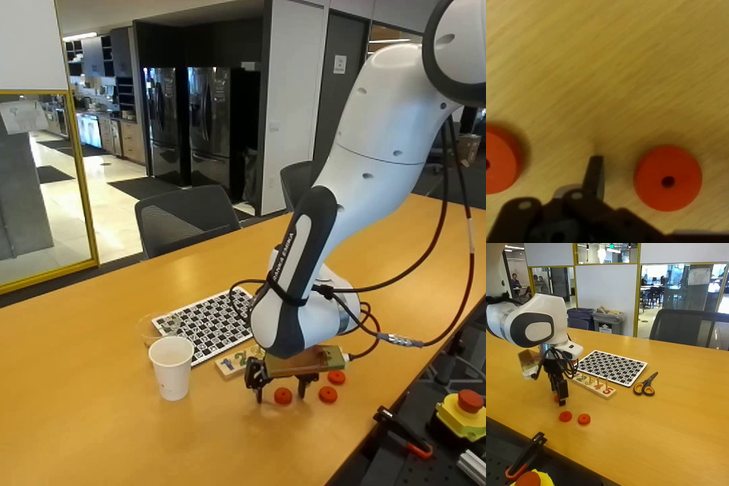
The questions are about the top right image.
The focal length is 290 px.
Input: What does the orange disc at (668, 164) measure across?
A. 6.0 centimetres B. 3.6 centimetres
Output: B
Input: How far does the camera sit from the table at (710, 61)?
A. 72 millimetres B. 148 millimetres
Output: B
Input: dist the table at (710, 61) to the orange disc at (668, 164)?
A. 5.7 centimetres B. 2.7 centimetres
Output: A
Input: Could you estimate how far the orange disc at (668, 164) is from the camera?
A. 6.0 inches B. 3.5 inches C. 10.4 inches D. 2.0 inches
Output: A
